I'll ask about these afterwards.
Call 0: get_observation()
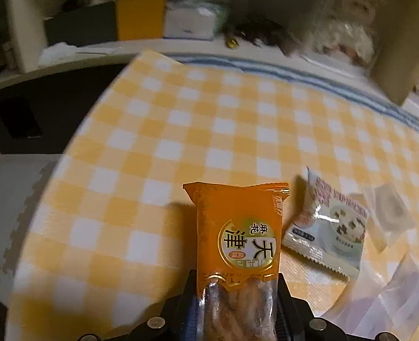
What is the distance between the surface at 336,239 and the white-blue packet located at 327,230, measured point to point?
0.8 cm
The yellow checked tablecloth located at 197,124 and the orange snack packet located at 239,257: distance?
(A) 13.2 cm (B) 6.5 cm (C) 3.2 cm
(A)
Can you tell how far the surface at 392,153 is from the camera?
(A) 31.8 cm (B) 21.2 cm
(B)
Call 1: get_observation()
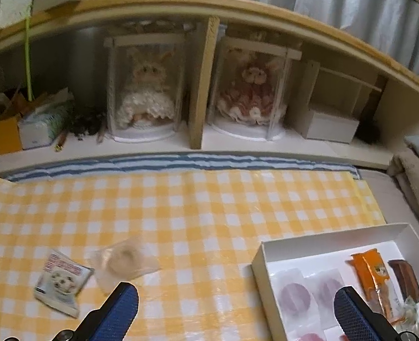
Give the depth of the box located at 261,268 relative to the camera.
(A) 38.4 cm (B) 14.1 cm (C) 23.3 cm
(C)
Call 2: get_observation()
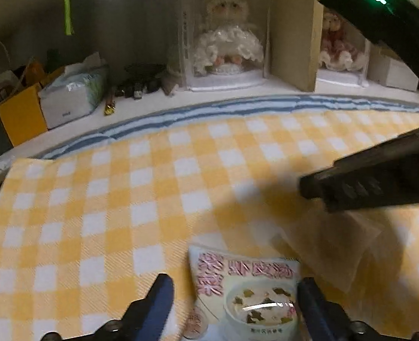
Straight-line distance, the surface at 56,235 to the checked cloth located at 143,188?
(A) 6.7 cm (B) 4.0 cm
(A)
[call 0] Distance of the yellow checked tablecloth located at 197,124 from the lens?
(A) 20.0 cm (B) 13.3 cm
(A)
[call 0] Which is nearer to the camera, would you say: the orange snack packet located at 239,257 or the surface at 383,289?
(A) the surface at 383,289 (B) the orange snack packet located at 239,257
(B)
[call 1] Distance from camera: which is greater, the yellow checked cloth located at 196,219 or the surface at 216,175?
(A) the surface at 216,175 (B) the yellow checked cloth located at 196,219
(A)
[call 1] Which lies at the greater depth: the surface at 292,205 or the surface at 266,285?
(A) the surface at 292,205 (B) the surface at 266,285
(A)
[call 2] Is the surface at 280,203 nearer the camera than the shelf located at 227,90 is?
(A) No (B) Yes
(B)
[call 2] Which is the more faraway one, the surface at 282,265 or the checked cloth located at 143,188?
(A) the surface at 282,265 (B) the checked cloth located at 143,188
(B)
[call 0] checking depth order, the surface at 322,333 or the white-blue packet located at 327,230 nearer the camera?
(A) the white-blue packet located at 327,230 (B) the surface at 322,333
(B)
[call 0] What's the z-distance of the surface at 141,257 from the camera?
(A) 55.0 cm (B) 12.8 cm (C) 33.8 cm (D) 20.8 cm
(B)
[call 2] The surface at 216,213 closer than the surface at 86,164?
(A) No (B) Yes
(B)
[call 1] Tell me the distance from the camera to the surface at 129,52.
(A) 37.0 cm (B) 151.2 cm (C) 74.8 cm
(A)
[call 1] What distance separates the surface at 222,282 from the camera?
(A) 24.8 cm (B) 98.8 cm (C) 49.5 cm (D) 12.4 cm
(A)
